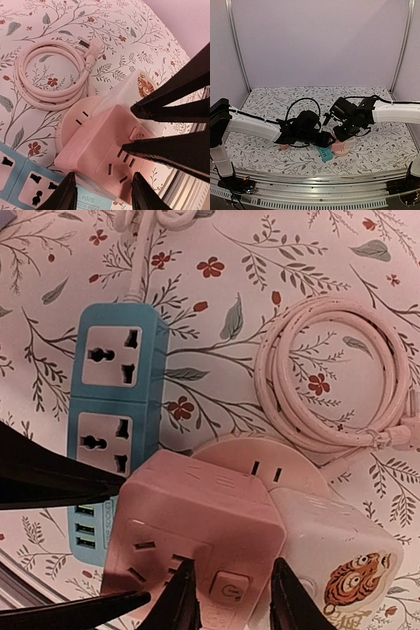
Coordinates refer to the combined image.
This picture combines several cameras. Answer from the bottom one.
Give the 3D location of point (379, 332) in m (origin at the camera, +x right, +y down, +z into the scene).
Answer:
(0.114, -0.060, 0.174)

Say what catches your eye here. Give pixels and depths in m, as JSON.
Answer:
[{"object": "tiger sticker", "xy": [351, 585], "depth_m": 0.099}, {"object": "pink socket cube", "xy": [203, 516], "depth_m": 0.094}, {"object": "blue power strip", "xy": [111, 411], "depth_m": 0.158}]

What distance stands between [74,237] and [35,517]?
220mm

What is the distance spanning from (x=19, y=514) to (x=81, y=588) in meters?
0.076

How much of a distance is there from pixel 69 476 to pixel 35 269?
0.640 feet

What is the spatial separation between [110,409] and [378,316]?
0.182m

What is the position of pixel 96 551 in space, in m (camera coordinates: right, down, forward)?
(-0.070, 0.080, 0.162)

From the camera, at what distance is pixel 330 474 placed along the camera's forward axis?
0.181 m

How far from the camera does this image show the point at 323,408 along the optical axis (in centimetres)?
18.0

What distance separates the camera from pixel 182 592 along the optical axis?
73 mm

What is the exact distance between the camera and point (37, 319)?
192 millimetres

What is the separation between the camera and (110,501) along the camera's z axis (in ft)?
0.523

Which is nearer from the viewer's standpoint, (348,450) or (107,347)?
(107,347)

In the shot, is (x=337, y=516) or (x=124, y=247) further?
(x=124, y=247)

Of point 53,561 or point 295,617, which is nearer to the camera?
point 295,617

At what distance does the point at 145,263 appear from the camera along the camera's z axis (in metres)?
0.185

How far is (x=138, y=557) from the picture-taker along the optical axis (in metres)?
0.096

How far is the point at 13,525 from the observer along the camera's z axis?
0.655 ft
